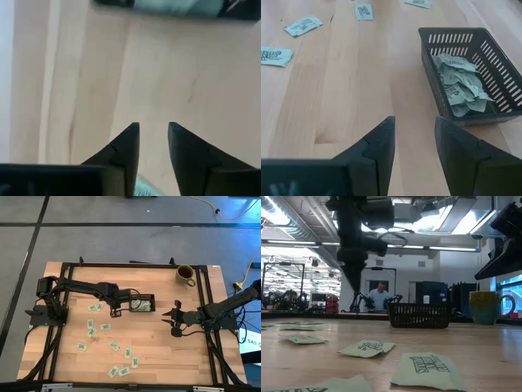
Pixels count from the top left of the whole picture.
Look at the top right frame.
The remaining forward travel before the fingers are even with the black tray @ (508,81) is 13.0 cm.
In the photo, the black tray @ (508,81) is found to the right of the gripper.
